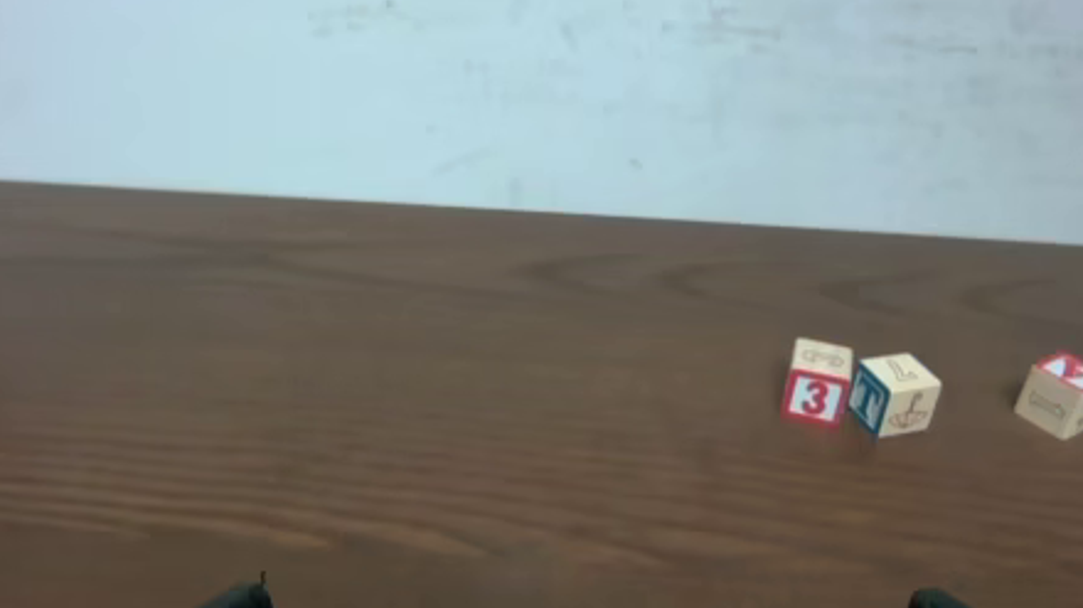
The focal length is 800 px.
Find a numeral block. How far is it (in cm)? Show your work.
Position in the image: (1067, 385)
Edges: (1046, 428), (1080, 360)
Size in pixels = √((1080 - 1046)² + (428 - 360)²) = 76 px
Real size ≈ 3.9 cm
Distance from the camera = focal length · real size / size in pixels = 800 · 3.9 / 76 = 41.1 cm
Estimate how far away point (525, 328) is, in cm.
47.5
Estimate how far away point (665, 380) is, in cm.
43.6
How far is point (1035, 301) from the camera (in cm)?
53.3
